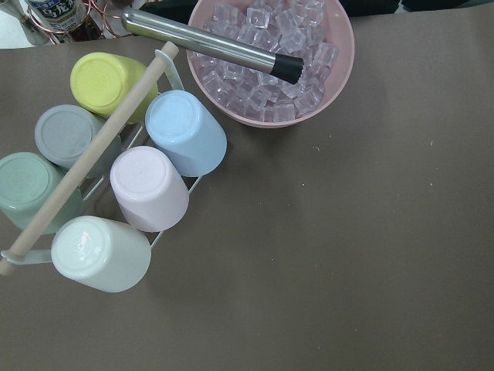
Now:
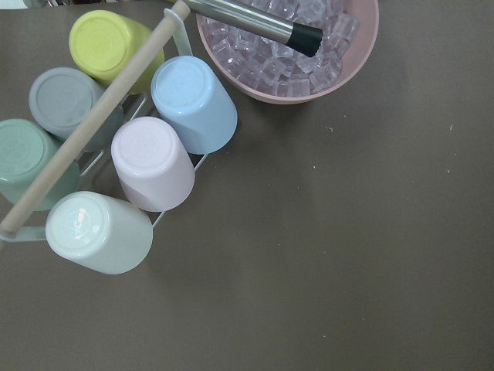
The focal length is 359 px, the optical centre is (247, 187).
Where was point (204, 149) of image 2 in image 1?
[197, 172]
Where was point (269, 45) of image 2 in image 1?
[255, 74]
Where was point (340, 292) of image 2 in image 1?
[332, 304]
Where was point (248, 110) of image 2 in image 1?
[238, 134]
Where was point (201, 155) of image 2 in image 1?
[195, 178]
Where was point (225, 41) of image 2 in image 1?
[213, 72]
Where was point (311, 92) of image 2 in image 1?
[296, 116]
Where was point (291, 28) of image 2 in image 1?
[274, 59]
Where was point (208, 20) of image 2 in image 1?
[198, 54]
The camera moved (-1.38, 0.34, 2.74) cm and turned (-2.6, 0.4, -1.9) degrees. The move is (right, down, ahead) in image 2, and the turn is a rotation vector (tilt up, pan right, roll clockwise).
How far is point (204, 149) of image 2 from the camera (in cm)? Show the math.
In image 1: (197, 172)
Lens distortion: small
Corrected for the turn = (197, 172) rotated by (2.6, -0.4, 1.9) degrees = (195, 154)
Parallax in x = 195 - 204 = -9 px, too small to triangulate
Depth ≈ 36.9 cm
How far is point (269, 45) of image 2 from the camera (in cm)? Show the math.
In image 1: (255, 74)
Lens distortion: small
Corrected for the turn = (255, 74) rotated by (2.6, -0.4, 1.9) degrees = (257, 56)
Parallax in x = 257 - 269 = -12 px
Pixels from centre = 257 - 247 = 10 px
Depth = (focal length · move right - pixels from centre · move ahead) / parallax = (359 · (-1.38) - 10 · 2.74) / (-12) = (-495.42 - 27.4) / (-12) = -522.82 / (-12) = 43.6 cm
